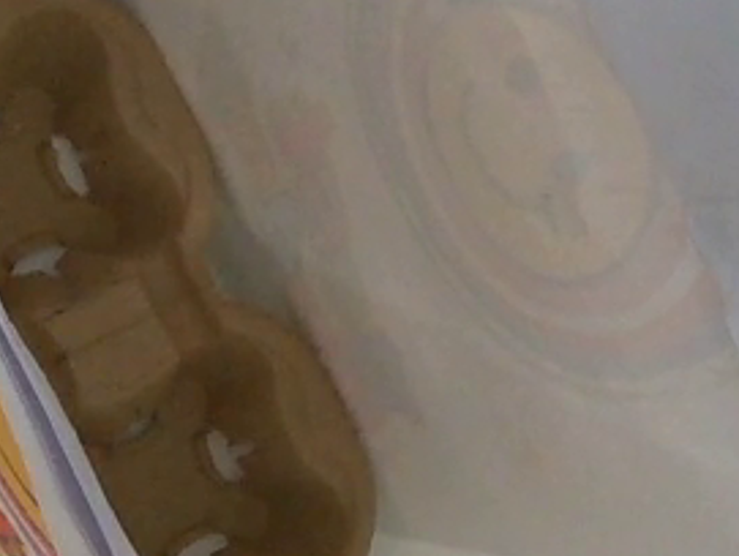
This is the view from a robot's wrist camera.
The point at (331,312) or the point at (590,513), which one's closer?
the point at (590,513)
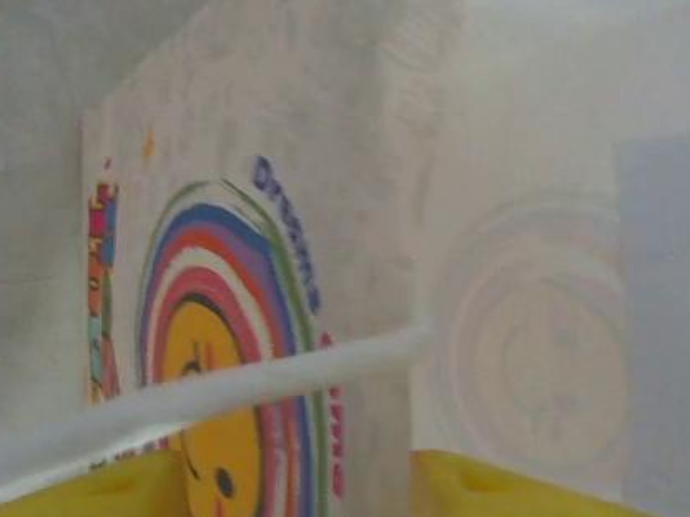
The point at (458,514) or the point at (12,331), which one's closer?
the point at (458,514)
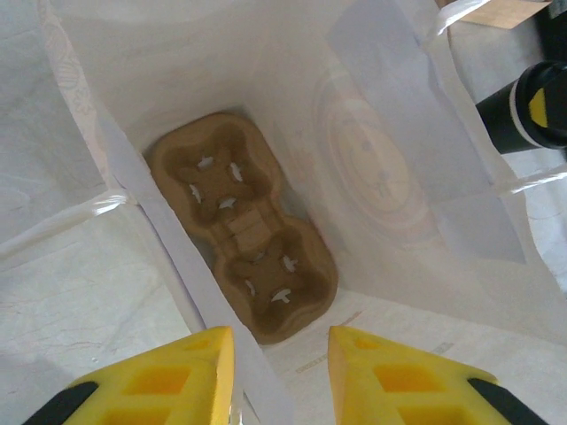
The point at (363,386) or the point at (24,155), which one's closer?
the point at (363,386)
